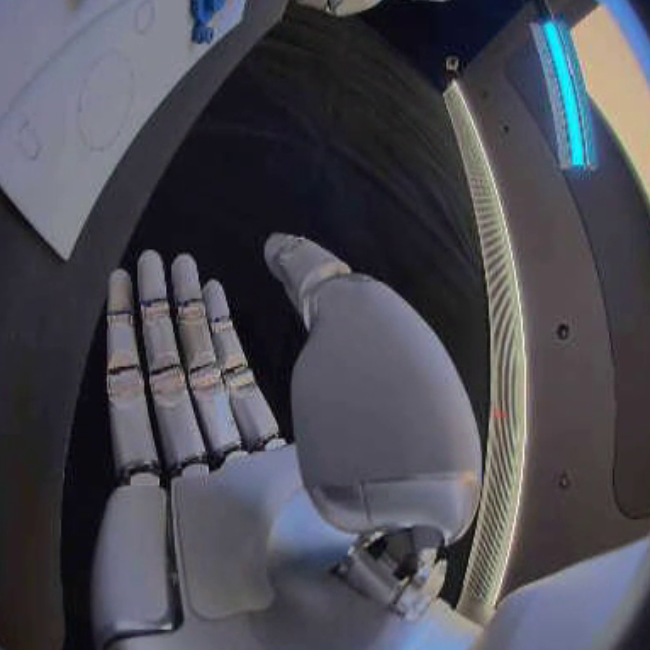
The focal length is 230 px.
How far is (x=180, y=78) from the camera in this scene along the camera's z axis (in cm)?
16.3

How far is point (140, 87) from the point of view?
0.108 m

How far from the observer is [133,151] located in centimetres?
14.3

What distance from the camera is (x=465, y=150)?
193.6cm

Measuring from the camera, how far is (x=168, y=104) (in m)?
0.166

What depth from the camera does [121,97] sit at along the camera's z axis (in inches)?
3.66
